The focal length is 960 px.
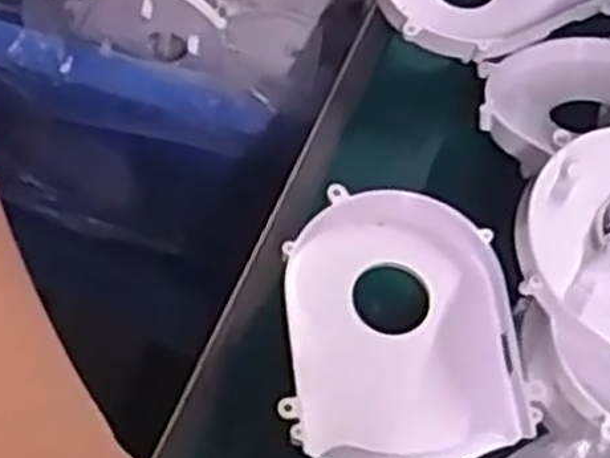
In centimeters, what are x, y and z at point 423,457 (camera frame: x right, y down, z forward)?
(3.4, 6.6, 27.6)

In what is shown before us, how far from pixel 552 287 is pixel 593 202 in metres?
0.027

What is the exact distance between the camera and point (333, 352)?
0.289 metres

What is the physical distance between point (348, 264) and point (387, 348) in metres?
0.029

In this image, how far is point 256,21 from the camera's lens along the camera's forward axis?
0.562m

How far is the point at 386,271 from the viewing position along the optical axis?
29.9 centimetres

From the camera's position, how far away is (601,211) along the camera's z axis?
0.894 feet

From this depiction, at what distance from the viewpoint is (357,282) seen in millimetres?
297

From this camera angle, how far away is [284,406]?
0.267 meters

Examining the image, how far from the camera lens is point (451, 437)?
0.914 ft

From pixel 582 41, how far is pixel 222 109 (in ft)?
0.697

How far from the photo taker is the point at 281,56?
553 millimetres

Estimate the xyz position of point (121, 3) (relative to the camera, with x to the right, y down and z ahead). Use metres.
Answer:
(-0.100, -0.121, 0.520)

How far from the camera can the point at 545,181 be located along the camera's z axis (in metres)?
0.275

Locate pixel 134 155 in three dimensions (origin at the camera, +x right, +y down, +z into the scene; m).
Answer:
(-0.095, -0.040, 0.528)
